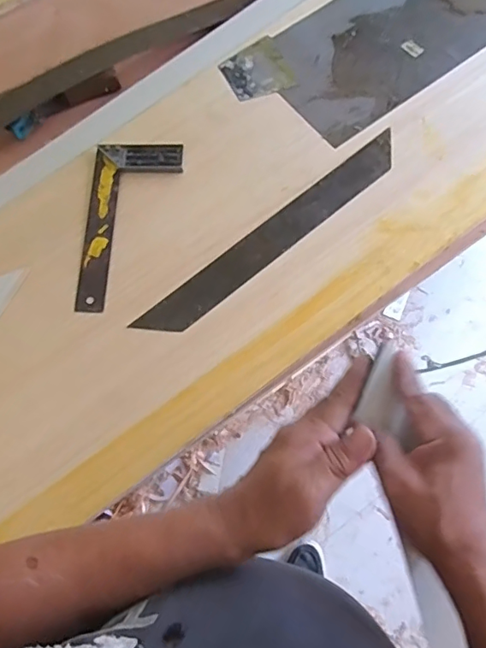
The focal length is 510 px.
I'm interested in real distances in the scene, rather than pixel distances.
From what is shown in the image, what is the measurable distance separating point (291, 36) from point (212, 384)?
56.9 centimetres

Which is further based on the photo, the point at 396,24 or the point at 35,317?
the point at 396,24

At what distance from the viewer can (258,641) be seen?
0.954ft

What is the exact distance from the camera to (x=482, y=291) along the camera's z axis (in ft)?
4.849

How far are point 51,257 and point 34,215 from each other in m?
0.076

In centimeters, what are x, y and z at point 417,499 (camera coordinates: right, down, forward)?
(11.5, 11.6, 33.7)

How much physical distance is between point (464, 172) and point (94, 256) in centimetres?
52.5

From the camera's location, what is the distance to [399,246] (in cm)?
67.8

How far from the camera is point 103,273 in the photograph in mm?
679

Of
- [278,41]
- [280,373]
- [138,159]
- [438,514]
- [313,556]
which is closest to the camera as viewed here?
[438,514]

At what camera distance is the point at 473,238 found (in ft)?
2.255

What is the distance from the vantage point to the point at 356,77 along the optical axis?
2.530ft

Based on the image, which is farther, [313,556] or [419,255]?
[313,556]

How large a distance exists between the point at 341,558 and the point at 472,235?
0.947 metres

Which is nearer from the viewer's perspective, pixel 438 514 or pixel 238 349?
pixel 438 514

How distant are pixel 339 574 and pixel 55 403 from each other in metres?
0.985

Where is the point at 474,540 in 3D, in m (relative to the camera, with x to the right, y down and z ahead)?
(0.148, 0.139, 0.326)

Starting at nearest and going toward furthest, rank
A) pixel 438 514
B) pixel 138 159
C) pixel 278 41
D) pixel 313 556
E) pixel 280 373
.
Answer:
pixel 438 514, pixel 280 373, pixel 138 159, pixel 278 41, pixel 313 556

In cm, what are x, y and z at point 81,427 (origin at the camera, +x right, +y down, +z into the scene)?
(-19.4, 12.4, 61.3)

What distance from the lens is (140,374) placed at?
0.632 metres

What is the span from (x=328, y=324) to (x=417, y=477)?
12.51 inches

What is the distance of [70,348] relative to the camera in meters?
0.646

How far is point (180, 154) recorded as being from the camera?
73.0 centimetres
